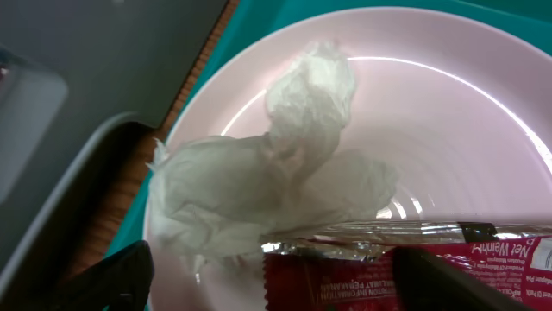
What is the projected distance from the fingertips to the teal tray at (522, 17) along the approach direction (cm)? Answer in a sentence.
The fingertips would come level with the teal tray at (522, 17) after a forward move of 7.8cm.

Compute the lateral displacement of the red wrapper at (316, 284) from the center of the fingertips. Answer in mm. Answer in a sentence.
Relative to the jaws, the side-to-side position of the red wrapper at (316, 284) is 15mm to the right.

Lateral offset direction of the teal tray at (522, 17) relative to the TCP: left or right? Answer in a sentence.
To line up with the teal tray at (522, 17), the gripper must shift right.

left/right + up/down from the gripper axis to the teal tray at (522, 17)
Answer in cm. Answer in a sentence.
The alignment correction needed for the teal tray at (522, 17) in gripper coordinates is 11.9cm to the right and 7.5cm up.

